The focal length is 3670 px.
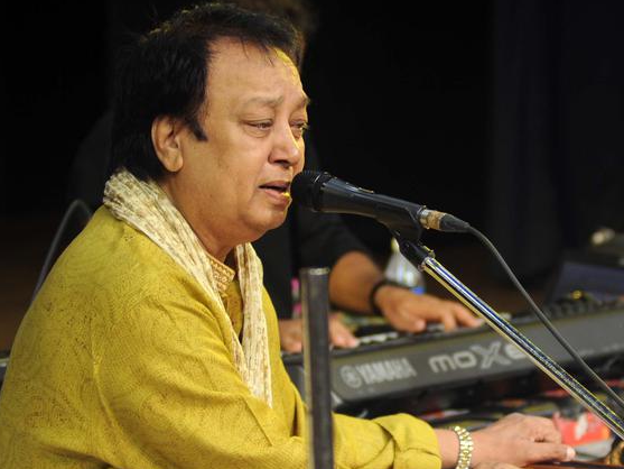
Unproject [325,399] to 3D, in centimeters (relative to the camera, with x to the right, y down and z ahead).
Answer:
(1, 17, 373)

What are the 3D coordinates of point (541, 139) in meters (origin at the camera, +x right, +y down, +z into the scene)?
(1.18, -0.49, 18.86)

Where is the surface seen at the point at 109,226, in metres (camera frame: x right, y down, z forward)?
(-0.31, -0.01, 5.64)

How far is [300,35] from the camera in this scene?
6.17 meters

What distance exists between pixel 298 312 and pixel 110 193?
495 cm

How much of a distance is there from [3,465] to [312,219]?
17.5 ft

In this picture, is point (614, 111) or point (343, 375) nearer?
point (343, 375)

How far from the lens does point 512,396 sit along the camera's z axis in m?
10.9

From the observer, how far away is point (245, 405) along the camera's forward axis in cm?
545

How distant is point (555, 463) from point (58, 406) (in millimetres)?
1494

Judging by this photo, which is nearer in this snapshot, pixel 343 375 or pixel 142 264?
pixel 142 264

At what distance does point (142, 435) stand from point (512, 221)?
530 inches

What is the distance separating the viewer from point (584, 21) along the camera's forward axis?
1876 cm

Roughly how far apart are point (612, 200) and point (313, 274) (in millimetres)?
15743

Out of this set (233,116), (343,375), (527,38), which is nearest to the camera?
(233,116)

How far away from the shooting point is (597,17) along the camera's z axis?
18850 millimetres

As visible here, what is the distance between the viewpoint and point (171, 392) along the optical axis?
533 centimetres

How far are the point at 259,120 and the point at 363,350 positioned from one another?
415cm

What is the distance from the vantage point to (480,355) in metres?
10.3

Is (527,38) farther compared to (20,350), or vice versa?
(527,38)

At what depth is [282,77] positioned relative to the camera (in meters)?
5.72

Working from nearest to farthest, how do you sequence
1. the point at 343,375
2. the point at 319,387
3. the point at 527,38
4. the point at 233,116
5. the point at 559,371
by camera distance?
the point at 319,387 → the point at 559,371 → the point at 233,116 → the point at 343,375 → the point at 527,38

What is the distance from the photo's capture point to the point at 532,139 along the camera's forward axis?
61.6ft
